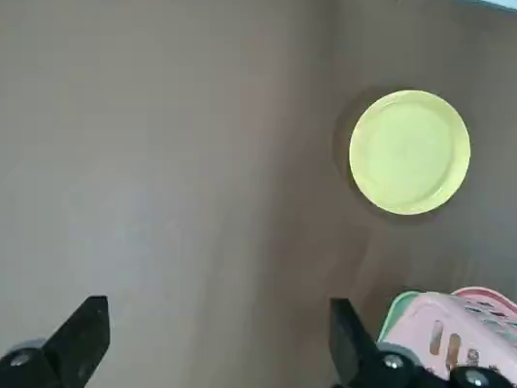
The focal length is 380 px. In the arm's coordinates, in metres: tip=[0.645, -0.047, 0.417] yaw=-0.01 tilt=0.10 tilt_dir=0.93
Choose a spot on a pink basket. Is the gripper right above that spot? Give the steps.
Pink basket: pixel (471, 327)
Spot straight below the gripper: (224, 202)
Offset right in the image ~ 0.257 m
Offset up in the image ~ -0.112 m
Image right, in the arm's axes = (cos(yaw), sin(yaw)) = (cos(-0.01), sin(-0.01)) = (1.000, -0.010)
Image up, in the arm's axes = (-sin(yaw), cos(yaw)) = (0.010, 1.000)
Move = offset right * image right + offset up * image up = 0.257 * (1.000, -0.010) + (-0.112) * (0.010, 1.000) = (0.256, -0.115) m
New position = tip + move = (0.645, -0.047) + (0.256, -0.115) = (0.901, -0.162) m
Distance to move = sqrt(0.256**2 + (-0.115)**2) = 0.281 m
Lined up (within 0.02 m)? 0.281 >= 0.02, so no
